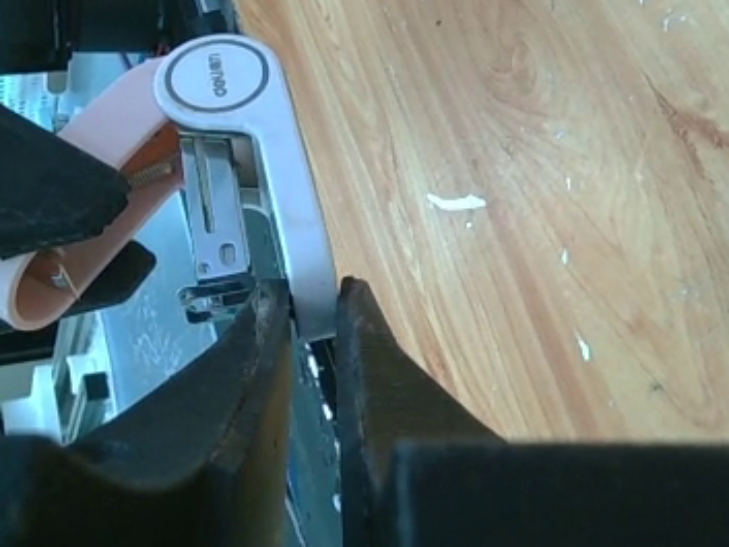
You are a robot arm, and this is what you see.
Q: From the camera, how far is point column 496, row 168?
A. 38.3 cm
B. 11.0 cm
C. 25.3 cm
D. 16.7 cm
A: C. 25.3 cm
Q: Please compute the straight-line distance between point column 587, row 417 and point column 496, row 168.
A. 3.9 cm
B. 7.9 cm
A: B. 7.9 cm
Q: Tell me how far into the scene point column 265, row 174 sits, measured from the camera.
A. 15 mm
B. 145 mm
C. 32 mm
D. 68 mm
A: B. 145 mm
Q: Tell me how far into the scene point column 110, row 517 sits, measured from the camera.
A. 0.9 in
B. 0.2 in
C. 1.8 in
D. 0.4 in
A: C. 1.8 in
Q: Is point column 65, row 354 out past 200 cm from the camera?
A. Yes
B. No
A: B. No
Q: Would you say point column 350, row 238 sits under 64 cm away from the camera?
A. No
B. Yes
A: B. Yes
